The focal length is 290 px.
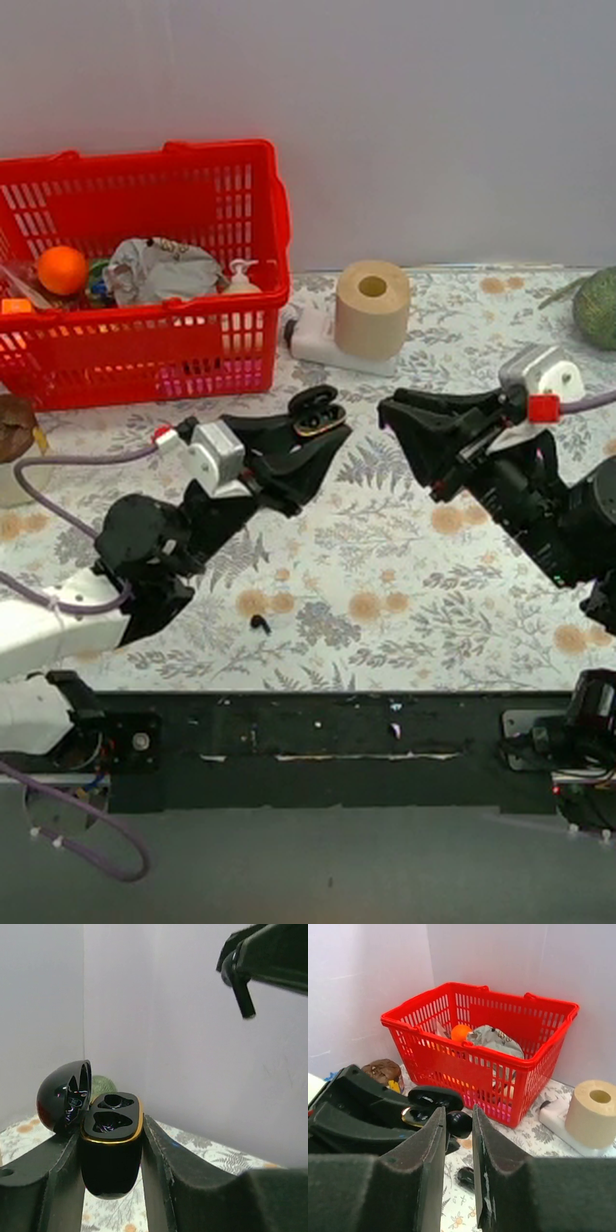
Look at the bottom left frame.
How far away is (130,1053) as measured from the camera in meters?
0.85

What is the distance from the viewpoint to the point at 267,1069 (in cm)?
67.3

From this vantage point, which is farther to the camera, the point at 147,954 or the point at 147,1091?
the point at 147,1091

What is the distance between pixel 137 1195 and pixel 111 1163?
47 mm

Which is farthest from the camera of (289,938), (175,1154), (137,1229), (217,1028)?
(217,1028)

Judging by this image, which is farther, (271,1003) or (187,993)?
(187,993)

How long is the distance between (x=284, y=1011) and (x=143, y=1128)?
0.59 meters

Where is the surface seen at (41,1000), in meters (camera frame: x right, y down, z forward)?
(-0.300, -0.207, 0.748)

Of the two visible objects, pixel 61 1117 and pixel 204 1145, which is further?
pixel 204 1145

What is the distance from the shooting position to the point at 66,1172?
0.233 ft

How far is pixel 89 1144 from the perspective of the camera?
97 mm

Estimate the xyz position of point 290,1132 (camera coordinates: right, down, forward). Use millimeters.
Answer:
(304, 123, 689)

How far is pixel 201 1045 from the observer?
0.73m

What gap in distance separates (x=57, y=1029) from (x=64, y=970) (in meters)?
0.17

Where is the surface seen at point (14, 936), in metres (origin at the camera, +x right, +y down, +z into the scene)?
(-0.322, -0.327, 0.638)

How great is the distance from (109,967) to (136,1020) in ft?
0.53

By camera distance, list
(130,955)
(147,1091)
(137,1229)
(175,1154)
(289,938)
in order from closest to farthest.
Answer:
(137,1229)
(175,1154)
(289,938)
(130,955)
(147,1091)

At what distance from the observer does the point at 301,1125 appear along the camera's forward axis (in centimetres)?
67.4

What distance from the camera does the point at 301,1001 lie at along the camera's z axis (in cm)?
60.2

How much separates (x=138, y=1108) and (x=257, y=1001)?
0.58m

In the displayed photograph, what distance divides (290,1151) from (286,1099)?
0.13 meters

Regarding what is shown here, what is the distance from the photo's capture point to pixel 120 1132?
0.362 feet

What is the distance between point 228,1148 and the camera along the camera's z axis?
72.0 cm
